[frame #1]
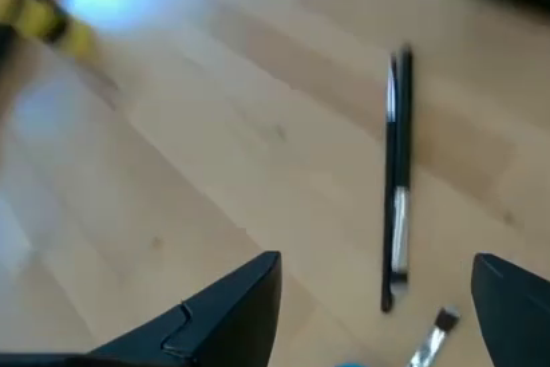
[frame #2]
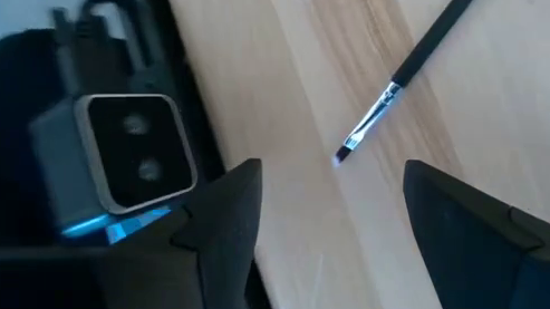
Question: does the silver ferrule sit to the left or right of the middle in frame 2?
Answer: Right

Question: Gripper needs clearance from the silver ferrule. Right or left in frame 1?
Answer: Left

